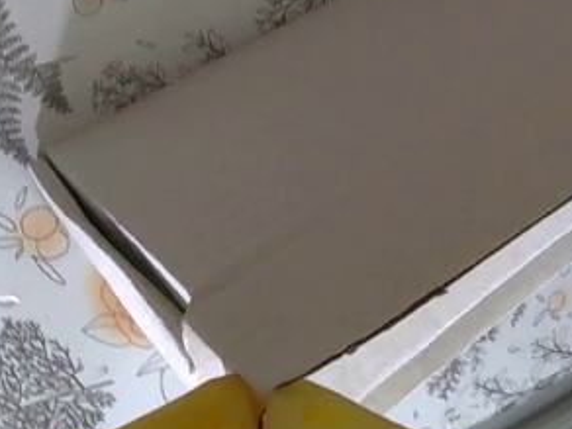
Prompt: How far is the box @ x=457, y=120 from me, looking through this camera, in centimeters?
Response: 14.0 cm.

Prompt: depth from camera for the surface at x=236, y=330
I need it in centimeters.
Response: 11.0 cm.

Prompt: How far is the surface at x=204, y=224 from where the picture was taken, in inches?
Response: 5.4 in.

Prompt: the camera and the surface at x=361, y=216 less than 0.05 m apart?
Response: No.

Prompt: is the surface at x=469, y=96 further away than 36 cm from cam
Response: No.

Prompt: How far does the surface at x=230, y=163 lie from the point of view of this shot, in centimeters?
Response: 15.6 cm.

